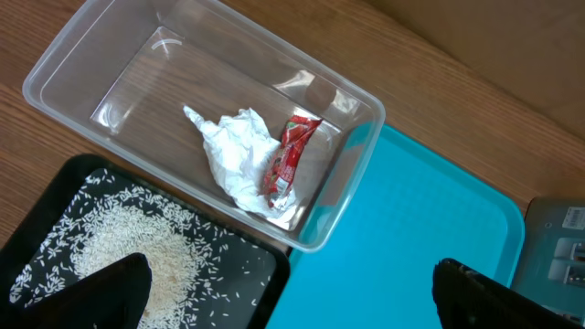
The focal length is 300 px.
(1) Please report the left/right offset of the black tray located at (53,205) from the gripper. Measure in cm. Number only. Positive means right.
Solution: -27
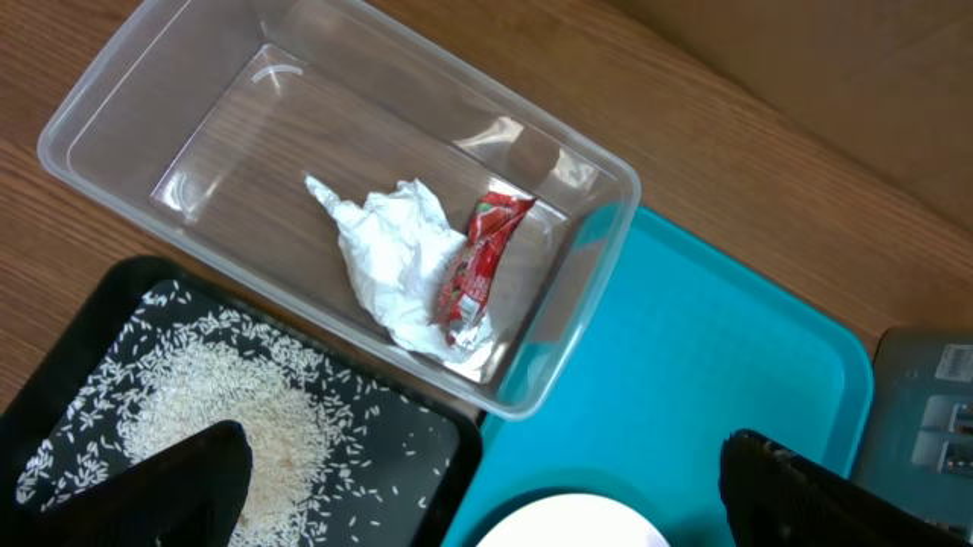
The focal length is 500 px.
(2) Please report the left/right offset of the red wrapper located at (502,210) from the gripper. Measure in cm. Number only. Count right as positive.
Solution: 1
